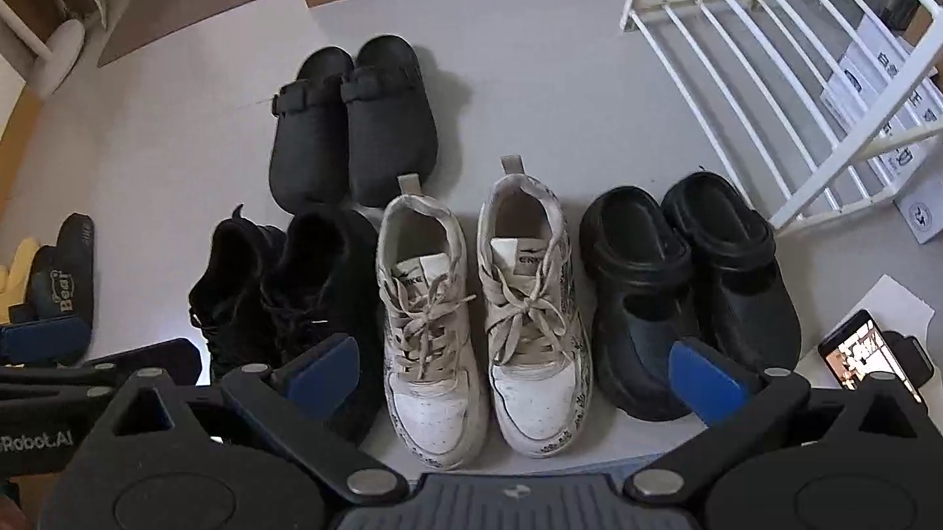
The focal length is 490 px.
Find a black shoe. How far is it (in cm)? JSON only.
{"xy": [739, 288], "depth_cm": 45.9}
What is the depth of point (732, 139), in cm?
62.5
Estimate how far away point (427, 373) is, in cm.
44.2
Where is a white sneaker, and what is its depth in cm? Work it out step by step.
Location: (540, 368)
Edge pixels: (520, 159), (548, 455)
Span in the image = sqrt((548 - 520)^2 + (455 - 159)^2) = 297 px
Real span ≈ 29.9 cm
Distance from the camera = focal length * real span / span in the image = 490 * 29.9 / 297 = 49.3 cm
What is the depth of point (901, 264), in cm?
52.4
